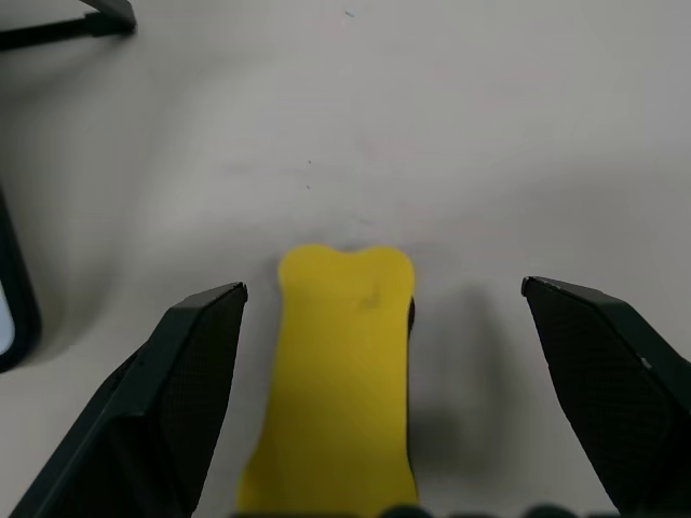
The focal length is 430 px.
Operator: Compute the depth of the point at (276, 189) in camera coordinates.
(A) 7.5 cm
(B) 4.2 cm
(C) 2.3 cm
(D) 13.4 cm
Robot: D
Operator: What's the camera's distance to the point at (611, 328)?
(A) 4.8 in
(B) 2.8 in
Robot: B
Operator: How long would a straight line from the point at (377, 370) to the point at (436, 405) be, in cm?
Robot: 2.0 cm
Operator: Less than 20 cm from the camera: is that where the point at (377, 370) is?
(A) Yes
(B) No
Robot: A
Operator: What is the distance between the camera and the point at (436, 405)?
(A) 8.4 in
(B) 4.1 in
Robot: B
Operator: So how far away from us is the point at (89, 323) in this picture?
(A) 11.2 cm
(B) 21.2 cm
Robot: A
